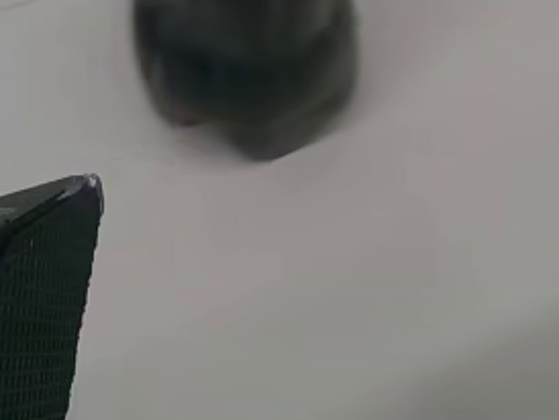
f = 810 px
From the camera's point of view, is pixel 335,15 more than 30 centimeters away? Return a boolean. false
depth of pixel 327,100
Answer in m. Looks like 0.207 meters.
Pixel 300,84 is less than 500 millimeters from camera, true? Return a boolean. true
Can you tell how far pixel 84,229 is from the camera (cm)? I'd say 9.8 centimeters.
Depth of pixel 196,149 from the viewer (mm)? About 204 millimeters from the camera.
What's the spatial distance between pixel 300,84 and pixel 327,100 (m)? I'd say 0.013 meters.
